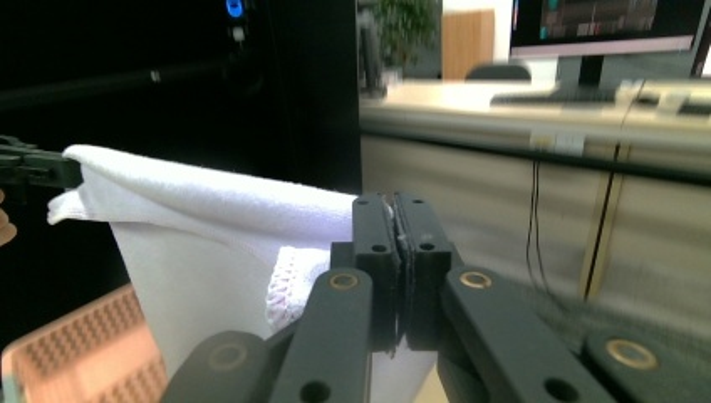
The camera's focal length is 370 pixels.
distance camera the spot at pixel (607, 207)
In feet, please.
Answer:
4.1
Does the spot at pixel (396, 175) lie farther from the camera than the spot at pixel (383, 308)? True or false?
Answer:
true
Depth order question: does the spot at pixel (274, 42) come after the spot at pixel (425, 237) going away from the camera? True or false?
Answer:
true
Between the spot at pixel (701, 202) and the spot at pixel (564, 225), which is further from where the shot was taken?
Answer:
spot at pixel (564, 225)
